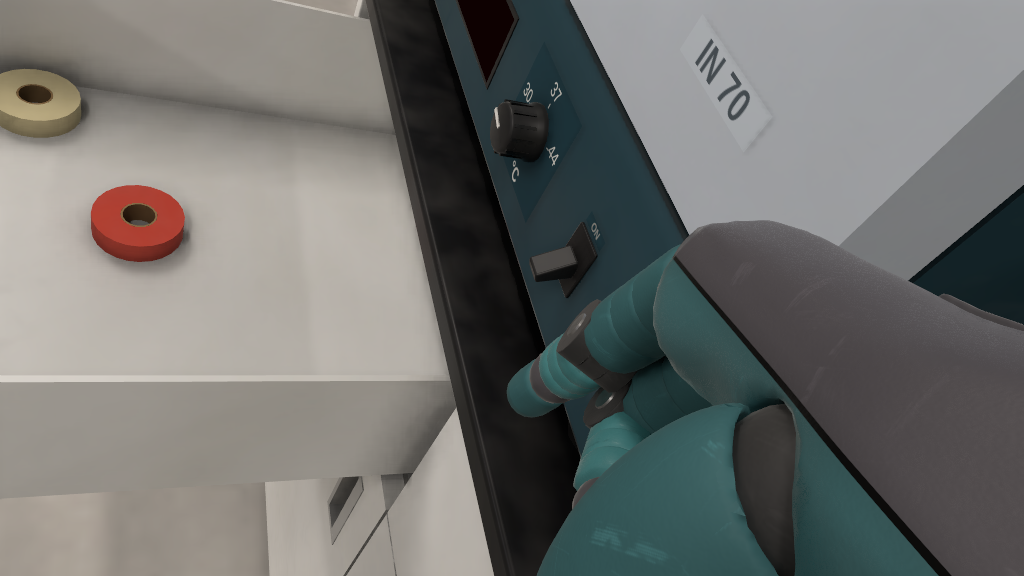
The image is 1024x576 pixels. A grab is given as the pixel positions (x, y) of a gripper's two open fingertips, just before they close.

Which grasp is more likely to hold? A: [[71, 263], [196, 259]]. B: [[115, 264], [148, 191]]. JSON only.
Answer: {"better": "B", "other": "slips"}

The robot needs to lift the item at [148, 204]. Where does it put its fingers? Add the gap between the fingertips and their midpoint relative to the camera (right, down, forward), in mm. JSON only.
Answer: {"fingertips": [[75, 223], [196, 231]], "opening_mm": 89, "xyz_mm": [-308, -50, 603]}

